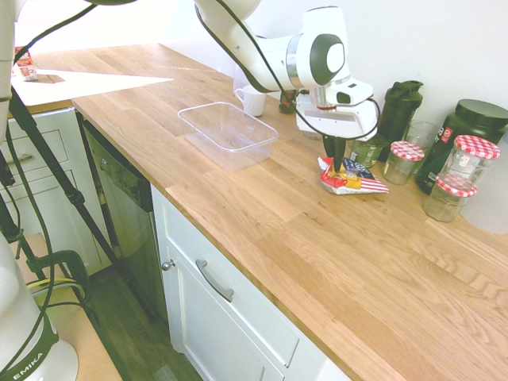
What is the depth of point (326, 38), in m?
0.521
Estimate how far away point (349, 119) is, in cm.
64.2
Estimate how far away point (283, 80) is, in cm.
56.9
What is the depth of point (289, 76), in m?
0.555
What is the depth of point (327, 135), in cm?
71.6
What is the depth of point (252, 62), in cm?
57.0
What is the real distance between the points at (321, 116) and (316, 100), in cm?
5.7
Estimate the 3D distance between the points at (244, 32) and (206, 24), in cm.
8.6
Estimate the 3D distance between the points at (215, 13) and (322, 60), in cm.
20.1
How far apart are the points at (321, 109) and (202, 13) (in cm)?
32.9
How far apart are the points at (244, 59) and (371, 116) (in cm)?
26.7
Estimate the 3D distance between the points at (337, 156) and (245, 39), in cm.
33.3
